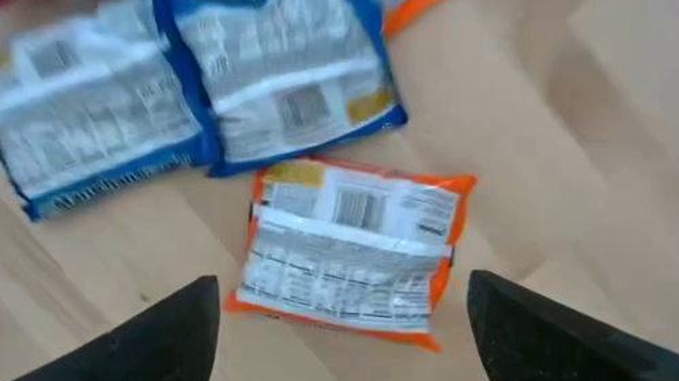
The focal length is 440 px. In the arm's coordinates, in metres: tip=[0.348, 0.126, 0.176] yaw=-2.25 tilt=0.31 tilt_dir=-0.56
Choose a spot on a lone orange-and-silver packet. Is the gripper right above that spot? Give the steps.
Lone orange-and-silver packet: at (349, 252)
Going straight down, the gripper lands at: (330, 236)
Offset right in the image ~ 0.012 m
Offset up in the image ~ -0.010 m
Image right, in the arm's axes = (cos(yaw), sin(yaw)) = (cos(-2.25), sin(-2.25)) = (-0.628, -0.778)
Image up, in the arm's axes = (-sin(yaw), cos(yaw)) = (0.778, -0.628)
Move = offset right * image right + offset up * image up = 0.012 * (-0.628, -0.778) + (-0.010) * (0.778, -0.628) = (-0.015, -0.003) m
Goal = tip + move = (0.348, 0.126) + (-0.015, -0.003) = (0.333, 0.123) m
Length of the move = sqrt((-0.015)**2 + (-0.003)**2) = 0.015 m
Lined up (within 0.02 m)? 0.015 < 0.02, so yes
